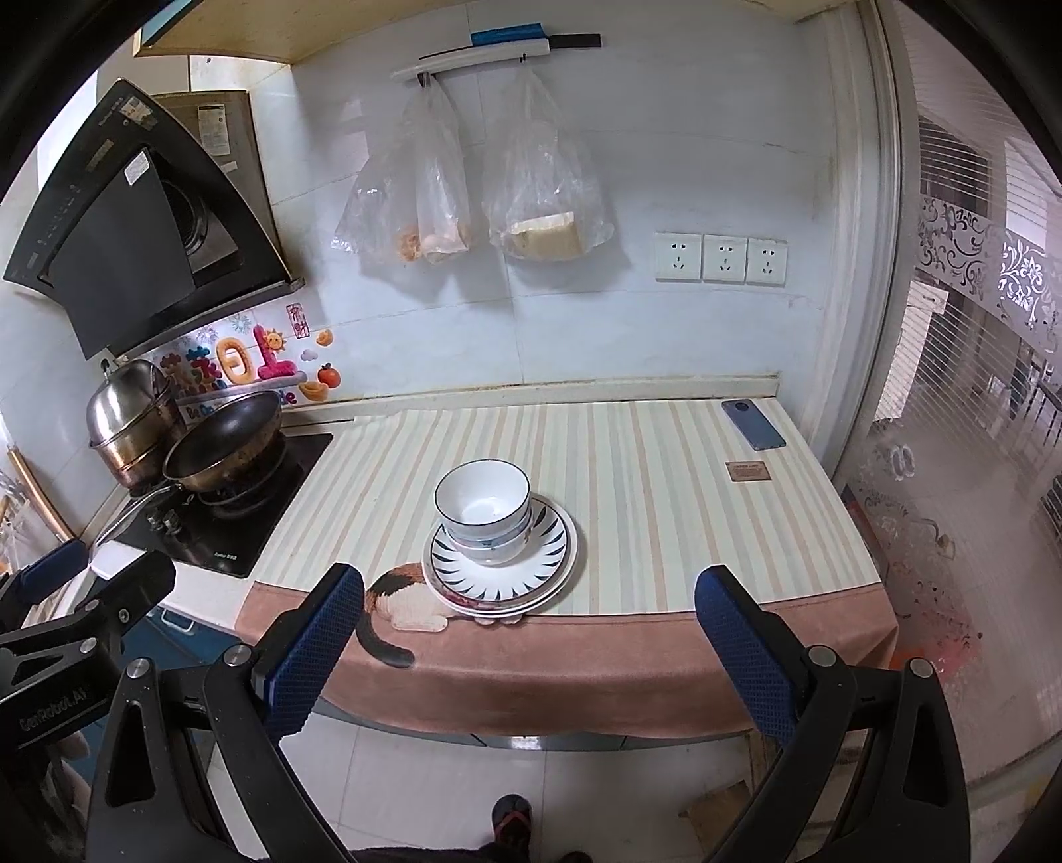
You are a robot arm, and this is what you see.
### Hey, which is nearer the camera, the white bowl at pixel <484, 498> or the brown label? Answer in JSON.
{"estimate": "white bowl"}

### Would you mind estimating how wide the white bowl at pixel <484, 498> is? Report lengths in cm. Answer in JSON.
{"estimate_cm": 11.3}

### What distance is the phone from the camera at? Report lengths in cm. Answer in JSON.
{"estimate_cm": 70.1}

### How long would a straight line from the phone at pixel <757, 429> to the brown label at pixel <743, 471> be? Report lengths in cm. Answer in JSON.
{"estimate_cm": 13.2}

